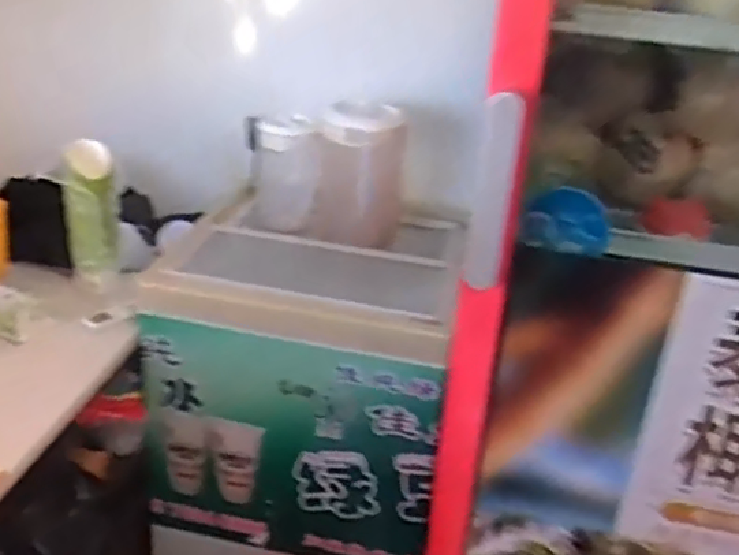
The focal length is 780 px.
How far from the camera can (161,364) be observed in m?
1.47

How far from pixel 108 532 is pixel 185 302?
19.02 inches

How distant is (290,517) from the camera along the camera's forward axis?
1.56 m

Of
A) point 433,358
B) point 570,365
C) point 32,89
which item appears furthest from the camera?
point 32,89

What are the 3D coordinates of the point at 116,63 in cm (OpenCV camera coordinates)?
(-63.2, -53.5, 196.4)

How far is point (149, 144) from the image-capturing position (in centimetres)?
207.8

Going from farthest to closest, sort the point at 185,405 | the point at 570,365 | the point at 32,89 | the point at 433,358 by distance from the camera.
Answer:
1. the point at 32,89
2. the point at 185,405
3. the point at 433,358
4. the point at 570,365

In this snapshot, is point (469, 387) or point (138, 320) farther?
point (138, 320)

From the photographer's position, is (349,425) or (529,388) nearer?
(529,388)

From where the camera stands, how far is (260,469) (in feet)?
5.03

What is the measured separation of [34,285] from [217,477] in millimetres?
543

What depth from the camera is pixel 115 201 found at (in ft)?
4.83

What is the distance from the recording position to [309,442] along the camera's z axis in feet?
4.87

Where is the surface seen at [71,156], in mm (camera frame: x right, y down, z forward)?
(-549, -223, 1448)

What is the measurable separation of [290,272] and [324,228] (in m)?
0.12

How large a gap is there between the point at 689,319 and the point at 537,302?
18.8 cm

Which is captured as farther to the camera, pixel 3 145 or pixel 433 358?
pixel 3 145

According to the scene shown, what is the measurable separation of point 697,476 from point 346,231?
80.3cm

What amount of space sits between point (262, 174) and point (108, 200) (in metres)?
0.39

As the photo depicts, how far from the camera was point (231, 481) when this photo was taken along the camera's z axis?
1543 mm

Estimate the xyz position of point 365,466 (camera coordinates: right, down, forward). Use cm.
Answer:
(-0.8, 35.7, 148.0)

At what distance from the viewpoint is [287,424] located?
148.2cm

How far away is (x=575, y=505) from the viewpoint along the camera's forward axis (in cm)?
111.8
